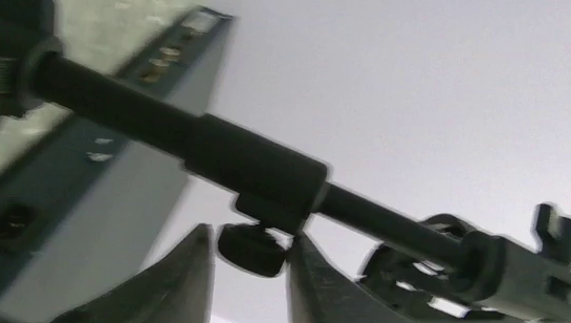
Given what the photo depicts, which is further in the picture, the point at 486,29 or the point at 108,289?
the point at 486,29

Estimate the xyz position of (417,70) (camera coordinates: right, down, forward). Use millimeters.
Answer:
(163, -112, 572)

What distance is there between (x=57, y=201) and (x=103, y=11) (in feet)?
0.459

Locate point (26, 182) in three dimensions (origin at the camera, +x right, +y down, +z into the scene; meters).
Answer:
(-0.151, 0.012, 0.256)

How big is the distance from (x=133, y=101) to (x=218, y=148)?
2.8 cm

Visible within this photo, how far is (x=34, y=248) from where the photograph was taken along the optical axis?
8.84 inches

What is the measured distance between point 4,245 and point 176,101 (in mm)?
205

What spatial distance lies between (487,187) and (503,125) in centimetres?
10.9

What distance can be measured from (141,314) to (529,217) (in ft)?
2.380

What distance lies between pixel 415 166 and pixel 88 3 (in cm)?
50.9

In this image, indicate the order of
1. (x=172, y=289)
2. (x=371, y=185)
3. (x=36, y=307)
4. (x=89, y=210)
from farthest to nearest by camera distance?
1. (x=371, y=185)
2. (x=89, y=210)
3. (x=36, y=307)
4. (x=172, y=289)

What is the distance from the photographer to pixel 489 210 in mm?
692

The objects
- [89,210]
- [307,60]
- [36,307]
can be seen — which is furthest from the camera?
[307,60]

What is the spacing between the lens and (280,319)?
1.047 m

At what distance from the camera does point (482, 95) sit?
576mm

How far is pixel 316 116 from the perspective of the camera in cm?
64.8

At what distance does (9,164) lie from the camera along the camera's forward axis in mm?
267

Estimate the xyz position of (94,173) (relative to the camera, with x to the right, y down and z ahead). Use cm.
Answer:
(-11.9, 0.8, 27.8)

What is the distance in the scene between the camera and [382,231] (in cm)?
14.8

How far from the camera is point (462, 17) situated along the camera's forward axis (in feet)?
1.703

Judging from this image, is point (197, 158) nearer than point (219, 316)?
Yes

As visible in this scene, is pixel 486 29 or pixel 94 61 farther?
pixel 486 29

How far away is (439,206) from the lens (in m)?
0.709
